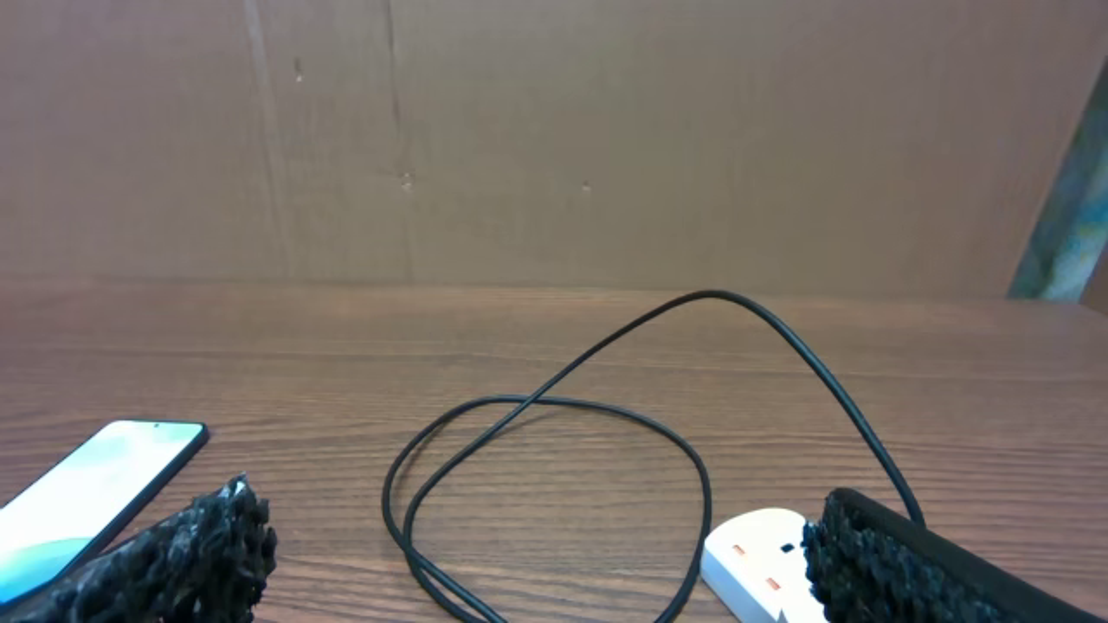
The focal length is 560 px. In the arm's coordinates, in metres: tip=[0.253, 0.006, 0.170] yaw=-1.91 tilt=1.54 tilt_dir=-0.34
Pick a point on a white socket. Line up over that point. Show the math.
White socket: at (753, 563)
Going straight down, the gripper lands: below the image
Error right in the image ≈ 0.101 m
Error up in the image ≈ 0.122 m
Image right, in the arm's axes = (cos(yaw), sin(yaw)) = (cos(-1.91), sin(-1.91)) = (-0.333, -0.943)
Image up, in the arm's axes = (-sin(yaw), cos(yaw)) = (0.943, -0.333)
Move = error right × image right + error up × image up = 0.101 × (-0.333, -0.943) + 0.122 × (0.943, -0.333) = (0.081, -0.136) m
New position = tip + move = (0.253, 0.006) + (0.081, -0.136) = (0.334, -0.130) m
Length of the move = √(0.081² + (-0.136)²) = 0.158 m
Lined up already (within 0.02 m)? 0.158 ≥ 0.02, so no
